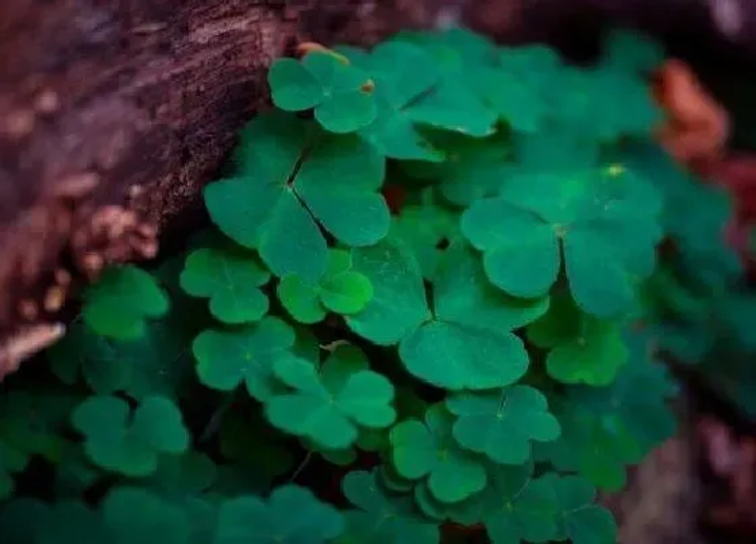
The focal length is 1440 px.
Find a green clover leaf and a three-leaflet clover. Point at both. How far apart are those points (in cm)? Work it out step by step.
Green clover leaf: at (569, 232), depth: about 30.6 cm
Three-leaflet clover: at (451, 323), depth: about 29.2 cm
Offset across the image: about 3.2 cm
Depth offset = 30.6 - 29.2 = 1.4 cm
Straight-line distance = sqrt(offset across the image^2 + depth offset^2) = sqrt(3.2^2 + 1.4^2) = 3.5 cm
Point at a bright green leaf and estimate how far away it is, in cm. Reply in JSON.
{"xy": [130, 432], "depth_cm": 26.6}
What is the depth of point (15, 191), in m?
0.243
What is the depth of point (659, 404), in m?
0.326
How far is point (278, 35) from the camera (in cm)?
31.1
